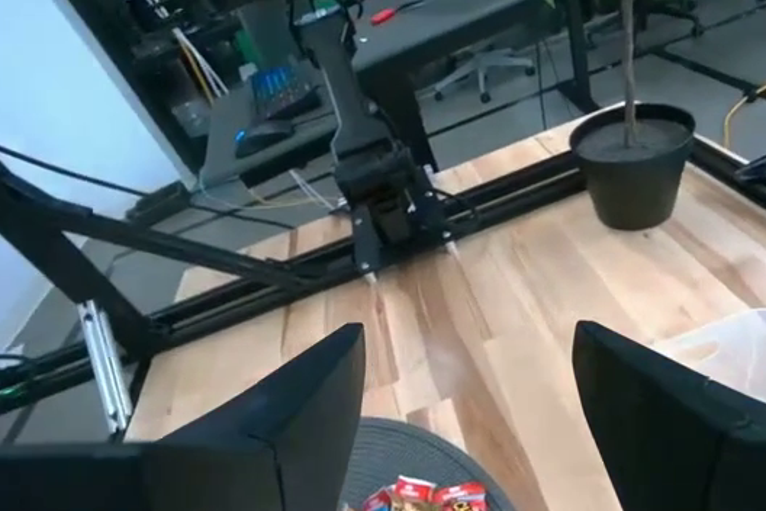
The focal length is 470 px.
- shift to point the jaws at the white plastic bin located at 758,352: Right 24.2 cm and down 13.5 cm.
- the white plastic bin located at 758,352 offset from the fingertips along pointing direction: 21.2 cm.
